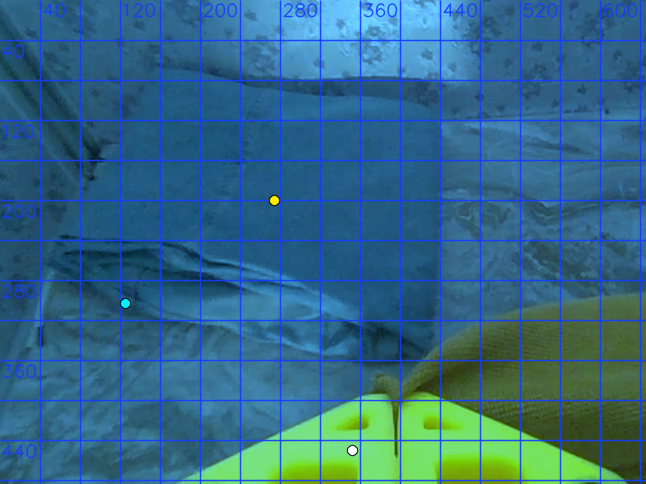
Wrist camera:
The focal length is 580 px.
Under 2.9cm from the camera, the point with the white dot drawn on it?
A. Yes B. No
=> B
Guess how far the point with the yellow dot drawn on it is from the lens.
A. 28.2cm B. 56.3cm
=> B
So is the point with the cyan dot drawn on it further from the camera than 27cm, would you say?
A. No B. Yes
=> B
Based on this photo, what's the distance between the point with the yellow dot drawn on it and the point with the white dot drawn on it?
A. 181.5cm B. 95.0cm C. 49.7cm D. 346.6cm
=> C
